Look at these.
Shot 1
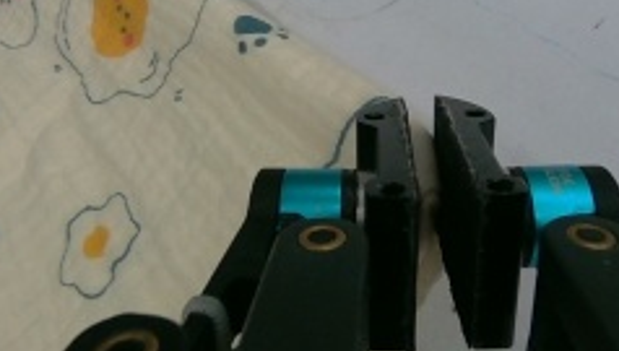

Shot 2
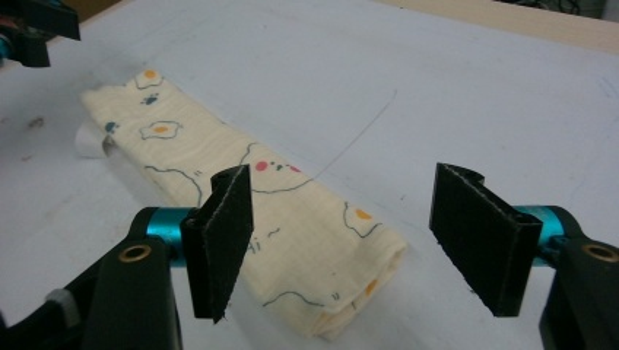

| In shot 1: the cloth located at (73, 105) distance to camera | 0.206 metres |
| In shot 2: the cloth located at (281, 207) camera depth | 0.186 metres |
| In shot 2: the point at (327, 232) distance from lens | 0.173 metres |
